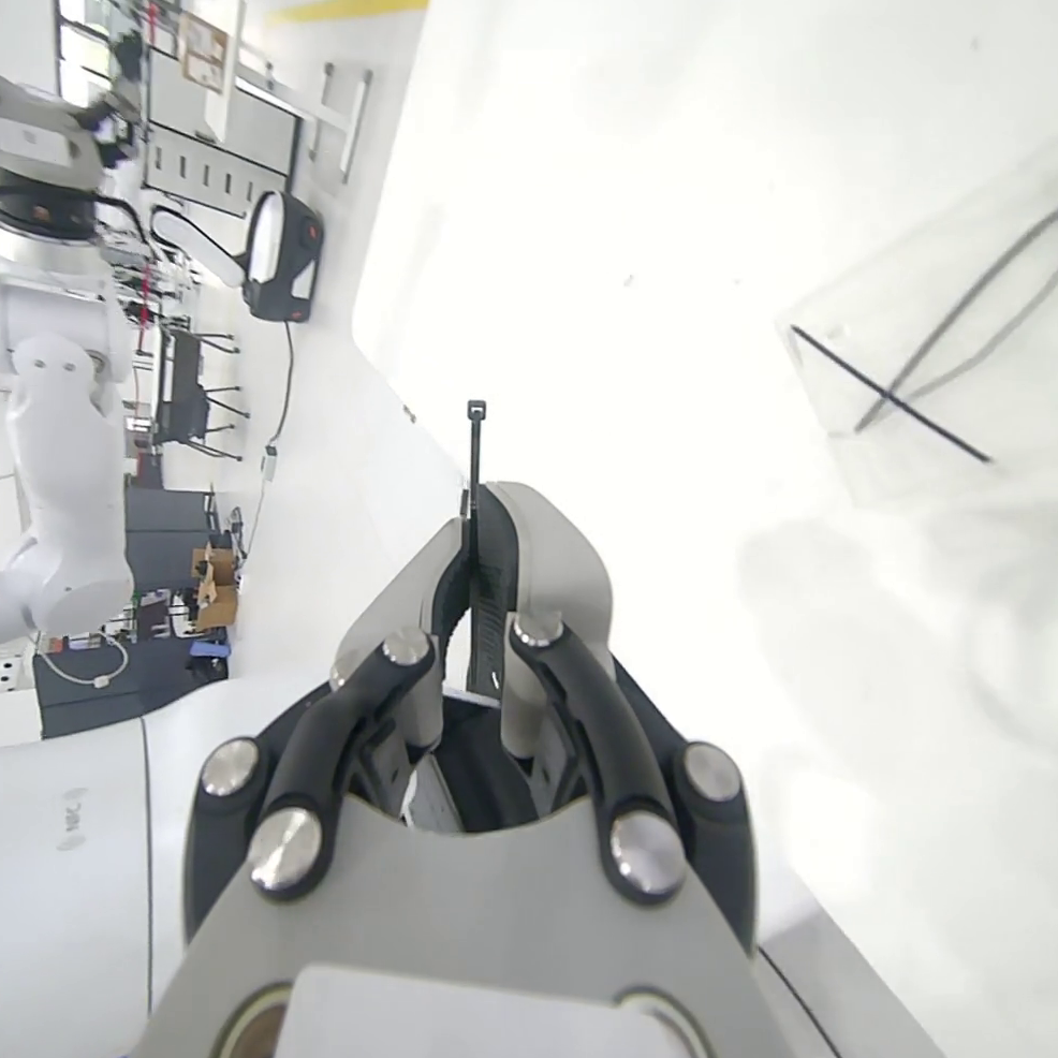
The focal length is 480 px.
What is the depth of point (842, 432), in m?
0.22
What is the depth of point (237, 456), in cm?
439.9
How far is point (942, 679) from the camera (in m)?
0.19
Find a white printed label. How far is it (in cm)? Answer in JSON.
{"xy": [363, 1041], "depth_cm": 4.3}
